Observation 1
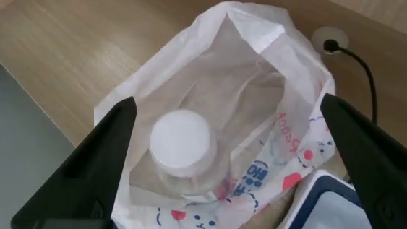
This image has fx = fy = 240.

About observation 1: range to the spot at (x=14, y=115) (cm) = 116.0
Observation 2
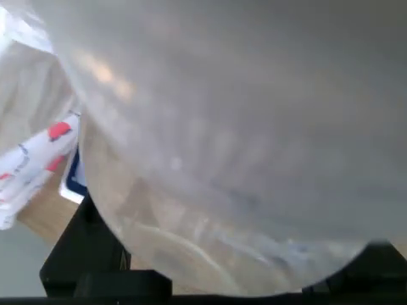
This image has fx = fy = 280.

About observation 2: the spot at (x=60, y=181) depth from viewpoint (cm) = 35.9
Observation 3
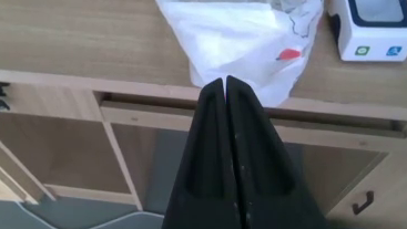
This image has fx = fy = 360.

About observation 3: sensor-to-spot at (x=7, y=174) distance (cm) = 83.3
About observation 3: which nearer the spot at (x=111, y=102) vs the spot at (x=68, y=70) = spot at (x=68, y=70)
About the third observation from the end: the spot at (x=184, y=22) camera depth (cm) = 42.3
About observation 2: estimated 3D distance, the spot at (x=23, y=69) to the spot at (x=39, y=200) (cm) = 20.8
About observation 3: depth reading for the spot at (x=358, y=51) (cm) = 47.6
